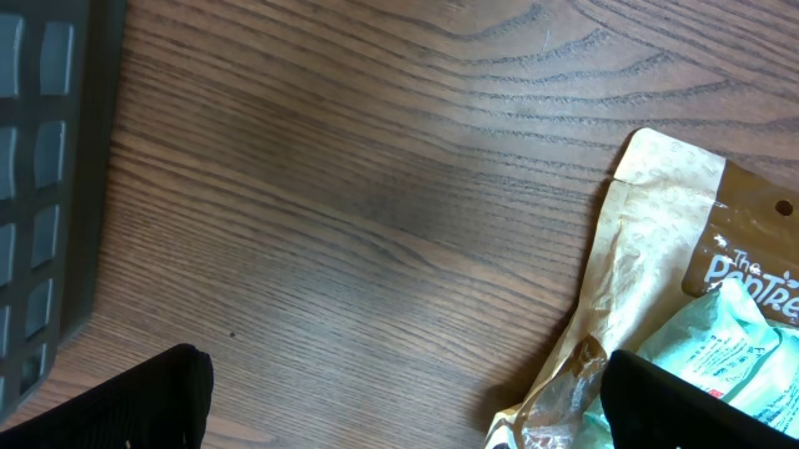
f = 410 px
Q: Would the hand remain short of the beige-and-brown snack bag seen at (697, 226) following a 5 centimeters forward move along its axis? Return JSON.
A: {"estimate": true}
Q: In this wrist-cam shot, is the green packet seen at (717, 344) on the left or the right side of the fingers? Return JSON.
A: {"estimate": "right"}
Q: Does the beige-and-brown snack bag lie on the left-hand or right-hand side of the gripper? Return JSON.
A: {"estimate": "right"}
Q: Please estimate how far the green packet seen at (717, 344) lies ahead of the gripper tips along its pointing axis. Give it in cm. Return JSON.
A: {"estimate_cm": 5.1}
